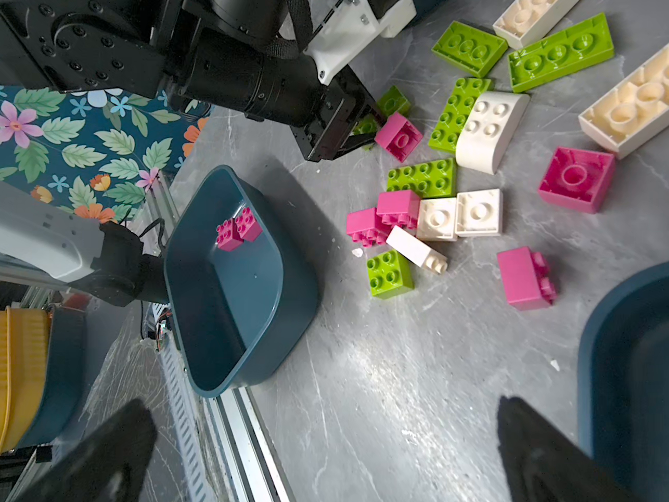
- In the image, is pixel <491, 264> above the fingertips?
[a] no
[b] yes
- b
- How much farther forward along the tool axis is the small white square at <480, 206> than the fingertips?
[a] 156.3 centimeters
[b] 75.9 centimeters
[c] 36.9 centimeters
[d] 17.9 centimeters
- d
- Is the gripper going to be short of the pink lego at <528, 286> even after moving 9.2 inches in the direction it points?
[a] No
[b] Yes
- a
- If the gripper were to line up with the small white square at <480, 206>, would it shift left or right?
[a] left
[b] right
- b
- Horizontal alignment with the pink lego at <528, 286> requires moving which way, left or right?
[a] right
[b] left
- a
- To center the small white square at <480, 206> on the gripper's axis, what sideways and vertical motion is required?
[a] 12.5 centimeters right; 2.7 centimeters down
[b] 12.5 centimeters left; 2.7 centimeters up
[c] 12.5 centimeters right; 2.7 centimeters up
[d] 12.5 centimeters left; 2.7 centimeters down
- a
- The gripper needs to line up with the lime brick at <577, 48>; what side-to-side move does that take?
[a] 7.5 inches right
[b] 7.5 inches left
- a
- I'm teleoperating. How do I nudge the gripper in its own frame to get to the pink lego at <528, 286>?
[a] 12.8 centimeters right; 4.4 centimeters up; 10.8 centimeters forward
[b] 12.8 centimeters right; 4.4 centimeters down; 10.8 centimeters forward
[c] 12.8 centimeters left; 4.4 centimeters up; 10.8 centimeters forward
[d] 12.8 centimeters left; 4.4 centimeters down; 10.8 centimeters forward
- b
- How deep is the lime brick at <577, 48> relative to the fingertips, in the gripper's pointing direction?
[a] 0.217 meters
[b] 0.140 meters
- a
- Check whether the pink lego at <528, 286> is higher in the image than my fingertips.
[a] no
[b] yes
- b
